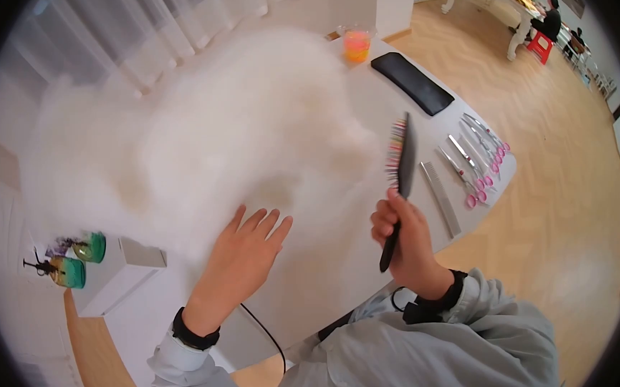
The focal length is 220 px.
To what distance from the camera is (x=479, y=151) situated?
0.37 meters

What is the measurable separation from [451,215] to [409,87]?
0.989 ft

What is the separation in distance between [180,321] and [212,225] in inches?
5.33

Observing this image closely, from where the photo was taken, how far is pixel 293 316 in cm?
33.1

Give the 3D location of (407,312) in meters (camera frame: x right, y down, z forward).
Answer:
(0.143, 0.174, 0.265)

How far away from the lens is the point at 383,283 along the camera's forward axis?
33.7 cm

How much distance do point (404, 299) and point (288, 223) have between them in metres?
0.26

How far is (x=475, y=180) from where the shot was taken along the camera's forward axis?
0.36m

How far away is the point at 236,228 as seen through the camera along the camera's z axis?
0.901 ft

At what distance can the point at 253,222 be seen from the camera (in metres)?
0.29

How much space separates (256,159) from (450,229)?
349 mm

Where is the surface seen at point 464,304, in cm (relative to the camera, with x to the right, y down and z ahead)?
(21.7, 15.6, 22.2)

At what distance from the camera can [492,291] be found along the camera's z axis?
22.2 cm

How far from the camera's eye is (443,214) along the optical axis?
1.145 ft

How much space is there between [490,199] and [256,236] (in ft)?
1.46

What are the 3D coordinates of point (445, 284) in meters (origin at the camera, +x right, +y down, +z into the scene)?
(0.175, 0.118, 0.228)

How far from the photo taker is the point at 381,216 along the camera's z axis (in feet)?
0.87
